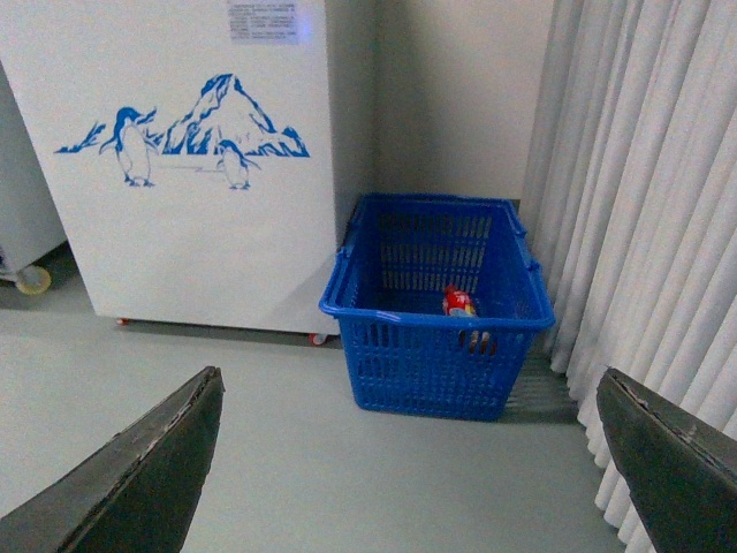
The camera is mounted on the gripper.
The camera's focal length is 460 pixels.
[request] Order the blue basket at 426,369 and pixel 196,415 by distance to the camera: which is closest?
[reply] Pixel 196,415
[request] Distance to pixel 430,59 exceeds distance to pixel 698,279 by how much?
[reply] 0.548 m
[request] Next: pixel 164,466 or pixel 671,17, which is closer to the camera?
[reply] Pixel 164,466
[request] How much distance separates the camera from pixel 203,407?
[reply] 0.089 m
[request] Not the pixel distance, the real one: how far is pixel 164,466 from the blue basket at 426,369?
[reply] 0.699 m
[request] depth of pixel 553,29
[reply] 0.887 m
